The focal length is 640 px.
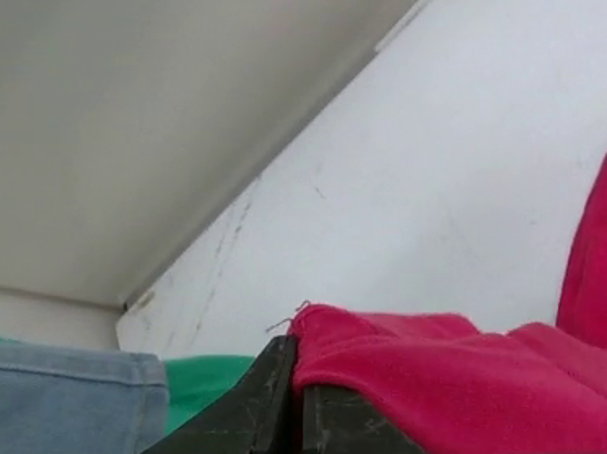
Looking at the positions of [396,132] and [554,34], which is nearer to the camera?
[554,34]

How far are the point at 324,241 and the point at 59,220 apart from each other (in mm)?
252

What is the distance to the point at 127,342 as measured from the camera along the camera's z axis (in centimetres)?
67.2

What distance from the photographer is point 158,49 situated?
49.7cm

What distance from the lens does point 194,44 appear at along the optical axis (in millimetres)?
505

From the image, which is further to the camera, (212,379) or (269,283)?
(269,283)

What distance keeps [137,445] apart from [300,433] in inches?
6.16

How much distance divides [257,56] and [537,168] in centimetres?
24.5

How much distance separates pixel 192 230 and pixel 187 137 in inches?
4.41

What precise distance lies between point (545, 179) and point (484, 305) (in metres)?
0.089

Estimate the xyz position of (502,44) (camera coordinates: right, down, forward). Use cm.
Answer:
(14.1, -12.9, 45.8)

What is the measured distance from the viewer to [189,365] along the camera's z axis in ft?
1.451

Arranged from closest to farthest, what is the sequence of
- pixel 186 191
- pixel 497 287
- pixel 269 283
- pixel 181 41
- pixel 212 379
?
pixel 497 287, pixel 212 379, pixel 181 41, pixel 269 283, pixel 186 191

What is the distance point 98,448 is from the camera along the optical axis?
22.1cm

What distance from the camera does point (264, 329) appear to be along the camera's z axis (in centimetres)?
53.8

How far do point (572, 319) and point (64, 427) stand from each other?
0.278 m

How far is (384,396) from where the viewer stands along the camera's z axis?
114 mm

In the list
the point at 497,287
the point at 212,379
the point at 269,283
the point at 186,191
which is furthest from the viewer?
the point at 186,191

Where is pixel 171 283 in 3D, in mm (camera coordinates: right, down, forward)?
(-133, 58, 645)

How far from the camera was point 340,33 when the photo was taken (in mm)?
543

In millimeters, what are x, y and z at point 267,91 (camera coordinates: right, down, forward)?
(-30, -115, 562)

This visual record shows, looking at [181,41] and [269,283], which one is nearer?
[181,41]

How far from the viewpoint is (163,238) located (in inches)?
25.69
